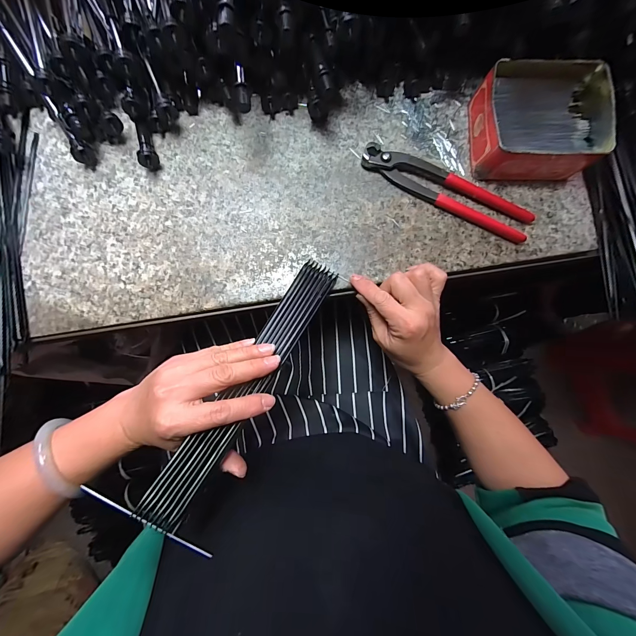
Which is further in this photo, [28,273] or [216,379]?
[28,273]

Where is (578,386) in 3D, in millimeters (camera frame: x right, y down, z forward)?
(987, 260, 1078)

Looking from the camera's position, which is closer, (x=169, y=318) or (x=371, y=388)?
(x=169, y=318)

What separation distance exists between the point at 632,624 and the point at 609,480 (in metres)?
1.510

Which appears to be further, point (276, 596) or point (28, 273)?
point (28, 273)

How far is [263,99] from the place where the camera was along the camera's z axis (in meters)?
0.303

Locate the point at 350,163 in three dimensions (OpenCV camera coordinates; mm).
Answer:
(36, -172, 317)

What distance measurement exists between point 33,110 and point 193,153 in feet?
0.585

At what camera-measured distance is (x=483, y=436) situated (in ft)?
0.991

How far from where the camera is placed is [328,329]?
0.454 m

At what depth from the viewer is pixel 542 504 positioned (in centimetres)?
27.2

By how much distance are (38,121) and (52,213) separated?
0.105 metres

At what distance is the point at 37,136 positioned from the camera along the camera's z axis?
0.304m

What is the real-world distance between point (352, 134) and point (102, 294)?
1.053 ft

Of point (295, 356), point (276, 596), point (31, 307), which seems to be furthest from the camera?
point (295, 356)

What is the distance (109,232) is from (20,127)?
0.499ft

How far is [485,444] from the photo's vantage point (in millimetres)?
301

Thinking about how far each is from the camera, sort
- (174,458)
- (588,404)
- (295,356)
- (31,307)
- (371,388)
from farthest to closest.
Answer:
1. (588,404)
2. (295,356)
3. (371,388)
4. (31,307)
5. (174,458)

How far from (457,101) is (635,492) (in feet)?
5.458

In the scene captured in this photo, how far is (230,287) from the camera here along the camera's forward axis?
302 millimetres

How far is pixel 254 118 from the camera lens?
317 mm

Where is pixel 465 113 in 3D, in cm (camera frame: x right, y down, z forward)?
(16.8, -23.4, 32.5)

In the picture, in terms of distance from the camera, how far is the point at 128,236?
30.2cm
